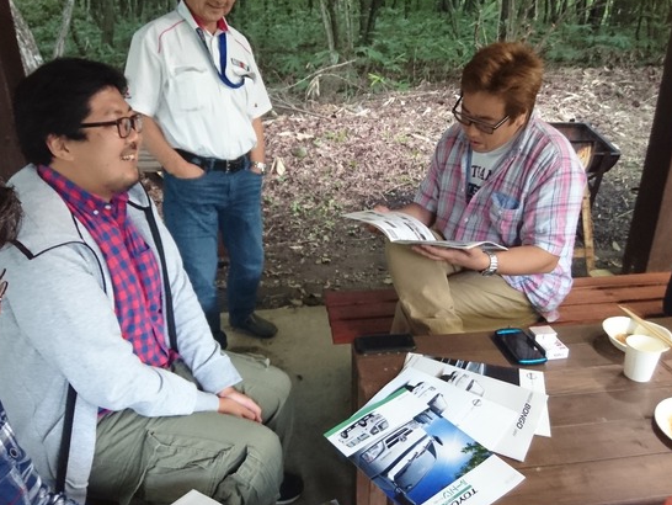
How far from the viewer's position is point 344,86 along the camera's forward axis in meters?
3.12

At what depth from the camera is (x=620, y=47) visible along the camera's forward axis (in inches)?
126

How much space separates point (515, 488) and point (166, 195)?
189 cm

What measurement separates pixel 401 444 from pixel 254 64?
6.13 ft

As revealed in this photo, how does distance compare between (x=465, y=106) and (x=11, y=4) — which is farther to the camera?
(x=11, y=4)

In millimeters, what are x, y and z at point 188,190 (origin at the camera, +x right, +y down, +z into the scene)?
(-640, -270, 2383)

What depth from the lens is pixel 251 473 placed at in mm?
1470

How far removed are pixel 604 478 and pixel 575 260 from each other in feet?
8.36

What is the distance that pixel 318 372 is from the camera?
2731mm

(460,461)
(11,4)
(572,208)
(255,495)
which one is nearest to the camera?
(460,461)

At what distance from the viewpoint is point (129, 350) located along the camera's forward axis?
56.0 inches

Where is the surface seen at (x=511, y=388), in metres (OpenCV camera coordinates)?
(0.46, 0.36, 1.47)

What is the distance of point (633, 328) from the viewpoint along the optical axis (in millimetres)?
1645

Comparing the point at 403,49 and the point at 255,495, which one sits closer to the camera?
the point at 255,495

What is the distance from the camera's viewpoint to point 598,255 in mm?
3556

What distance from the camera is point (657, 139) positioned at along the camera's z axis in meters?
2.88

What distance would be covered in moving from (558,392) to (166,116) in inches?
70.2

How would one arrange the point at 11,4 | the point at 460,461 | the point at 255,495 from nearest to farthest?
the point at 460,461 < the point at 255,495 < the point at 11,4

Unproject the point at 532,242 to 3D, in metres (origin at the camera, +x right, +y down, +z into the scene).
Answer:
(0.70, -0.04, 2.01)

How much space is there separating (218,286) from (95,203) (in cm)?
189

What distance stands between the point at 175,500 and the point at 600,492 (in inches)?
39.9

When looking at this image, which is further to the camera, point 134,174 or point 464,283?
point 464,283

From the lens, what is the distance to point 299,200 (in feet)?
10.9
